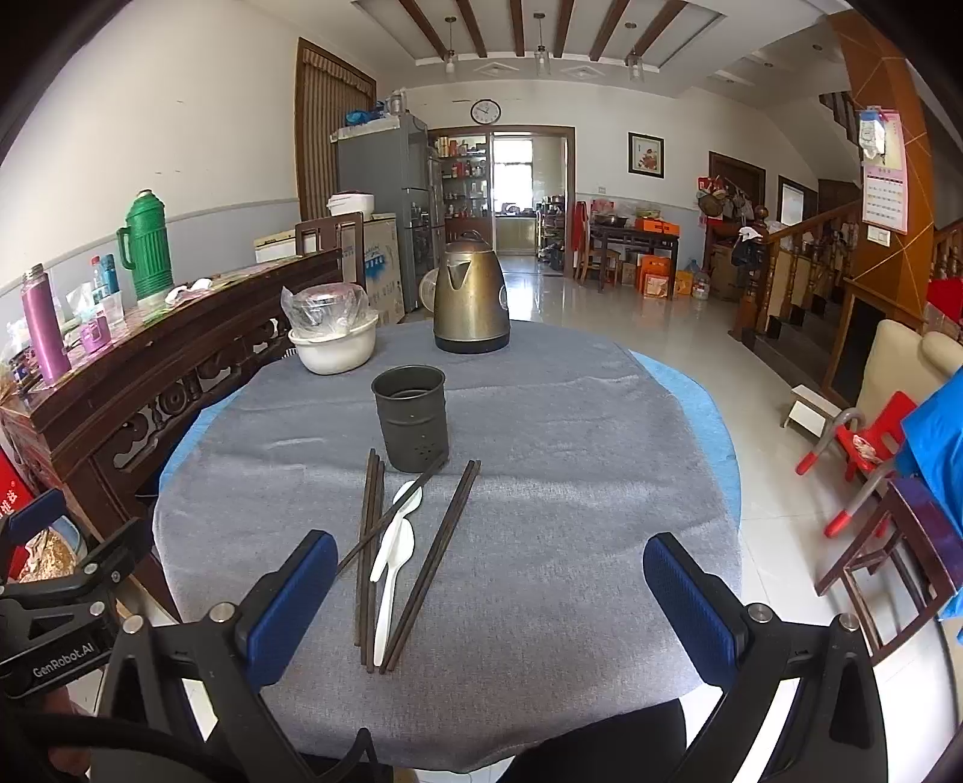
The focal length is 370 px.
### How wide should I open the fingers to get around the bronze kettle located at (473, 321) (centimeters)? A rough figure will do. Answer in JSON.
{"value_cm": 13}

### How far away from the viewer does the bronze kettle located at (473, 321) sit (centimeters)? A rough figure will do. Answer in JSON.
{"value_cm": 67}

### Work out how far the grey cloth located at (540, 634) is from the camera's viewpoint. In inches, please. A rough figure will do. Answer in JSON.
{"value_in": 10}

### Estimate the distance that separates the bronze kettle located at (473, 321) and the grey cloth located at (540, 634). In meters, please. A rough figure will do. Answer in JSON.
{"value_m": 0.55}

